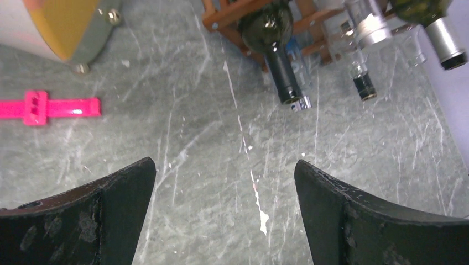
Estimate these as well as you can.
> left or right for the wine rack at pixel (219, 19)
left
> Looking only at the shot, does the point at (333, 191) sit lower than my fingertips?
yes
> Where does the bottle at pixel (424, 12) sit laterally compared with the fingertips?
right 10.9 in
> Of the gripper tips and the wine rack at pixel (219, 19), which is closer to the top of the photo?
the wine rack at pixel (219, 19)
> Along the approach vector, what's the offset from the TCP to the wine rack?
8.2 in
